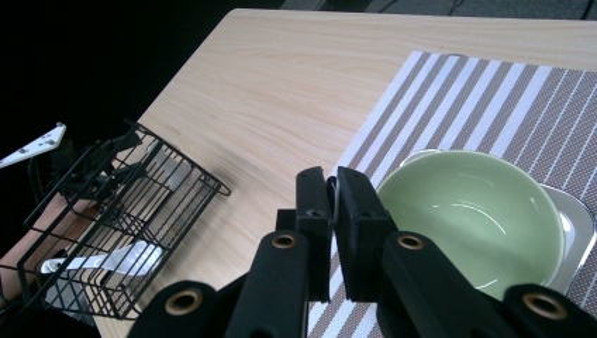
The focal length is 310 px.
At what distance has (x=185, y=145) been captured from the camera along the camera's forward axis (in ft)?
1.745

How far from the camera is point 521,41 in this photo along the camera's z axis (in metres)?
0.333

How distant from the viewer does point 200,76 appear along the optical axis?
62.9 centimetres

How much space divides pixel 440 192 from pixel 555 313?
0.220m

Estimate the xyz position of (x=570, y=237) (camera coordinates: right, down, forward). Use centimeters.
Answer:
(20.6, 5.2, 23.0)

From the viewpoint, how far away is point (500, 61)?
333mm

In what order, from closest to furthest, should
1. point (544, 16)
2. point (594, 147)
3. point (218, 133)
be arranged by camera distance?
point (594, 147) → point (218, 133) → point (544, 16)

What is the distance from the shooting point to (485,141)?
0.981 feet

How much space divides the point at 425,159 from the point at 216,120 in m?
0.380

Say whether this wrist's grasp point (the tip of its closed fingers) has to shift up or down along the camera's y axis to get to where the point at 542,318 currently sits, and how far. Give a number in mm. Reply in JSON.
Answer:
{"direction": "down", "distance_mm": 18}

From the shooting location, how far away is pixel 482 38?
0.358 meters

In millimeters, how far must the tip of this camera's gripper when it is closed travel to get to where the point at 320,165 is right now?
266

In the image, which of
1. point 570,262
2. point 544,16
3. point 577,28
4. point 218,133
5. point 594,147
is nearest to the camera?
point 570,262

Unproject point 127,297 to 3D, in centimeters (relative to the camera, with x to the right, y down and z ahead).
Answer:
(-22.7, 17.2, 40.4)

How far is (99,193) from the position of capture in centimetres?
41.6

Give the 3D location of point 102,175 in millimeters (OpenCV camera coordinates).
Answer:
(-291, 10, 451)

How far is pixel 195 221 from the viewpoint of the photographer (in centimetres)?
38.8

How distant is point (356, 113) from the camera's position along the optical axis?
0.390 meters

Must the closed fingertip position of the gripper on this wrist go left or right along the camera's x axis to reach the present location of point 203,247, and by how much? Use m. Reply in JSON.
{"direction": "left", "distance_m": 0.133}

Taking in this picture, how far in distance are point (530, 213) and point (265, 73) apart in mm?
428

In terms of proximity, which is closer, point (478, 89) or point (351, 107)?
point (478, 89)

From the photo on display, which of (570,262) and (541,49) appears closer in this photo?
(570,262)

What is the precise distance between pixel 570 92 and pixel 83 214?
628 millimetres

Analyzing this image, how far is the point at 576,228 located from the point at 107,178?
527mm

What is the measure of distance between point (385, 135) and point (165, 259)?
1.002ft

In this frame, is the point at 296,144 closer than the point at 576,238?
No

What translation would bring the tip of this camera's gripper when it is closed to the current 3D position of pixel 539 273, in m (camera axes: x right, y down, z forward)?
(0.145, 0.060, 0.081)
